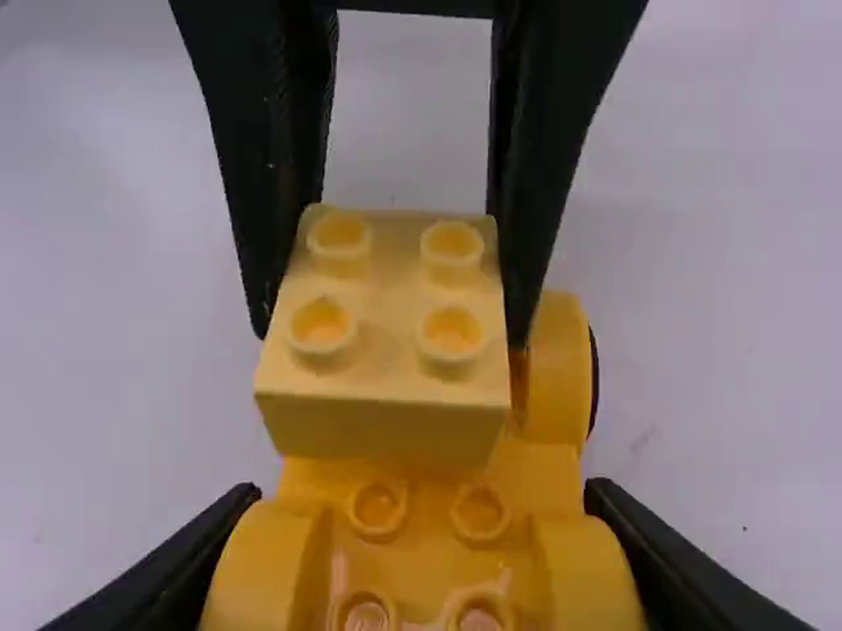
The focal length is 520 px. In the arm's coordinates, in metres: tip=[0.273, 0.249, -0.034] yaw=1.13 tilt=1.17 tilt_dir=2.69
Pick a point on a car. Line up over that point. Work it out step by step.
Car: pixel (429, 494)
Where the gripper would land: (426, 510)
Error right in the image ≈ 0.000 m
Error up in the image ≈ -0.002 m
Image right, in the arm's axes = (cos(yaw), sin(yaw)) = (cos(1.13), sin(1.13)) = (0.427, 0.904)
Image up, in the arm's axes = (-sin(yaw), cos(yaw)) = (-0.904, 0.427)
Move = error right × image right + error up × image up = 0.000 × (0.427, 0.904) + (-0.002) × (-0.904, 0.427) = (0.002, -0.001) m
Goal = tip + move = (0.273, 0.249) + (0.002, -0.001) = (0.275, 0.248) m
Length of the move = √(0.002² + (-0.001)²) = 0.002 m
Lined up before the move (within 0.02 m)? 0.002 < 0.02, so yes
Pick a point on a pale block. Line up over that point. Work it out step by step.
Pale block: pixel (390, 296)
Where the gripper would land: (426, 510)
Error right in the image ≈ -0.006 m
Error up in the image ≈ 0.016 m
Image right, in the arm's axes = (cos(yaw), sin(yaw)) = (cos(1.13), sin(1.13)) = (0.427, 0.904)
Image up, in the arm's axes = (-sin(yaw), cos(yaw)) = (-0.904, 0.427)
Move = error right × image right + error up × image up = -0.006 × (0.427, 0.904) + 0.016 × (-0.904, 0.427) = (-0.017, 0.001) m
Goal = tip + move = (0.273, 0.249) + (-0.017, 0.001) = (0.256, 0.250) m
Length of the move = √((-0.017)² + 0.001²) = 0.017 m
Lined up before the move (within 0.02 m)? 0.017 < 0.02, so yes
